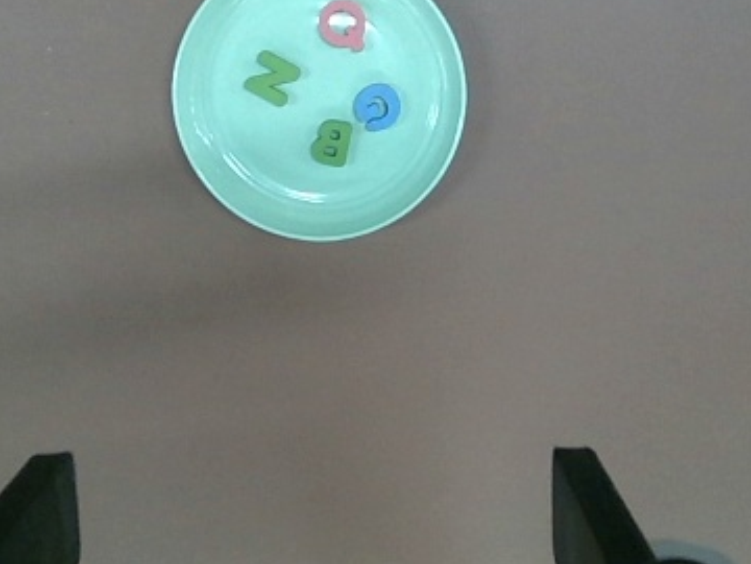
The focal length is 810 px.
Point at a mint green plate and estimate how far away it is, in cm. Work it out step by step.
Pixel: (318, 74)
Edges: (174, 95), (466, 95)
Apparent size = 466 - 174 = 292 px
True size ≈ 19.7 cm
Distance = focal length * true size / apparent size = 810 * 19.7 / 292 = 54.6 cm
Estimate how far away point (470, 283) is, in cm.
59.3
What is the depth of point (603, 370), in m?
0.606
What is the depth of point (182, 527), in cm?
63.6
